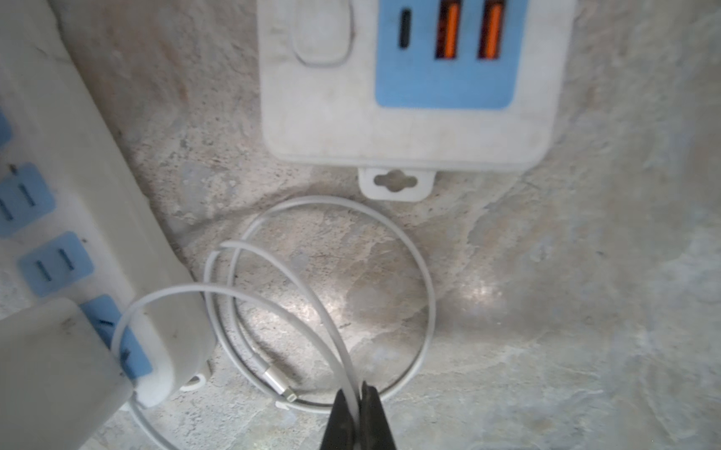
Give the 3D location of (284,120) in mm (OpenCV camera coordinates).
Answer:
(-22, -28, 82)

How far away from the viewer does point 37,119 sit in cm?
10.1

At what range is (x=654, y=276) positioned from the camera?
0.105m

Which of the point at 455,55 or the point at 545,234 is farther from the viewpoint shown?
the point at 545,234

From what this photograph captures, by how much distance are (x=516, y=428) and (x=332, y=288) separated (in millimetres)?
104

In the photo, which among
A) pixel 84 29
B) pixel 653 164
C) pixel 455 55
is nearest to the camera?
pixel 455 55

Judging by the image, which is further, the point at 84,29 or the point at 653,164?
the point at 84,29

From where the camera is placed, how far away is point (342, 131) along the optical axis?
81 millimetres

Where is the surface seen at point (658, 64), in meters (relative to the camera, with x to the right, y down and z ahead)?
(0.095, -0.048, 0.093)

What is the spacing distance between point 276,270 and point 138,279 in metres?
0.054

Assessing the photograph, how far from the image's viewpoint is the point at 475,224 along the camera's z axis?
0.362ft

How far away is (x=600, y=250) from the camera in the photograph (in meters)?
0.106

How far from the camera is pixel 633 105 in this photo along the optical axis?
9.6 centimetres

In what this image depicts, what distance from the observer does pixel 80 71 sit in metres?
0.122

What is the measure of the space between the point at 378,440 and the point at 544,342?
87 millimetres

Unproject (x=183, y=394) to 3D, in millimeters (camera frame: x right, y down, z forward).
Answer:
(-98, 87, 151)

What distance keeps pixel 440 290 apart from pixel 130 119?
0.488 ft

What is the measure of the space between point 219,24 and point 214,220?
2.81 inches

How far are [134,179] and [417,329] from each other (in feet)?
0.457

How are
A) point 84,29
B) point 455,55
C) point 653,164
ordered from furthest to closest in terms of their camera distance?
point 84,29
point 653,164
point 455,55

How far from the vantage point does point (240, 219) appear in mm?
125

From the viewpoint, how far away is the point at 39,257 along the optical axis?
109 millimetres

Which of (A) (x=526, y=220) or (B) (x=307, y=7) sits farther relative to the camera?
(A) (x=526, y=220)
